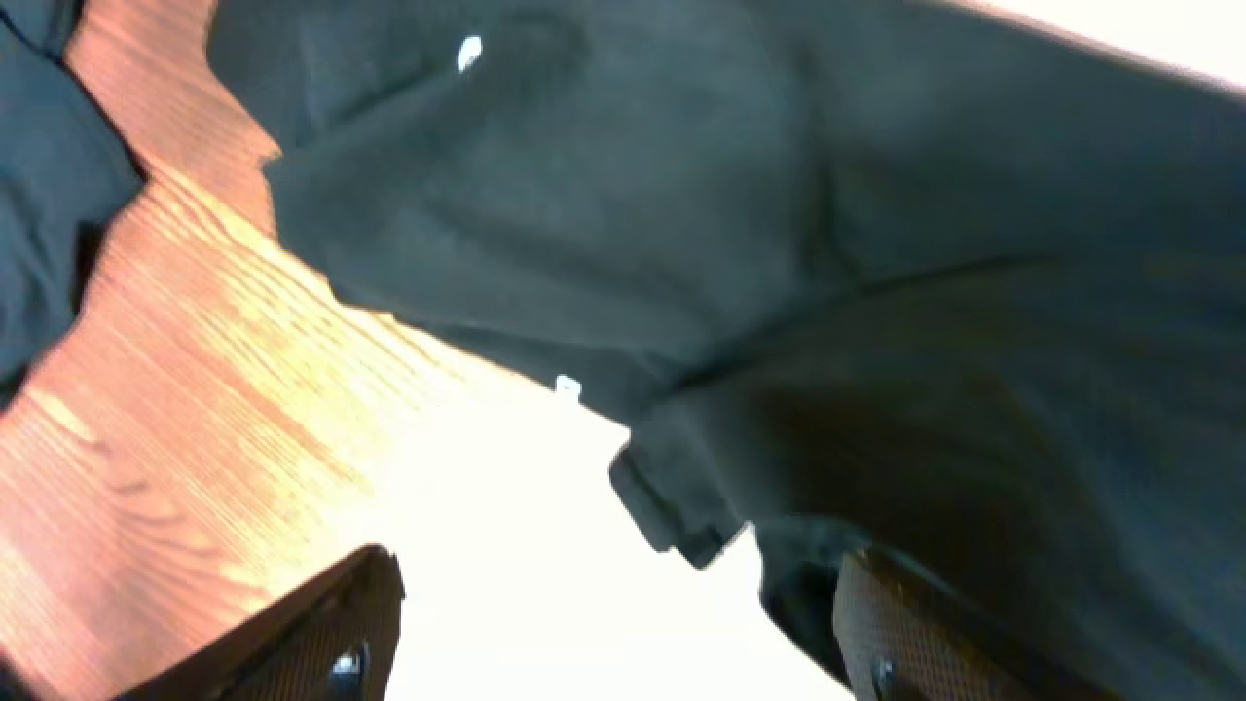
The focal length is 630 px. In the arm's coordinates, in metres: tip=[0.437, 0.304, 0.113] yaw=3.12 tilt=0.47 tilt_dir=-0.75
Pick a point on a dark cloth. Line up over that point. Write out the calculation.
Dark cloth: at (853, 222)
Going straight down, the gripper lands at: (737, 427)
Error right in the picture ≈ 0.030 m
Error up in the picture ≈ 0.060 m
Picture right, in the arm's axes = (cos(yaw), sin(yaw)) = (cos(3.12), sin(3.12)) = (-1.000, 0.022)
Picture up, in the arm's axes = (-sin(yaw), cos(yaw)) = (-0.022, -1.000)
Move = error right · picture right + error up · picture up = 0.030 · (-1.000, 0.022) + 0.060 · (-0.022, -1.000) = (-0.031, -0.059) m
Goal = tip + move = (0.437, 0.304) + (-0.031, -0.059) = (0.406, 0.245) m
Length of the move = √((-0.031)² + (-0.059)²) = 0.067 m
Already lined up (within 0.02 m)? 0.067 ≥ 0.02, so no
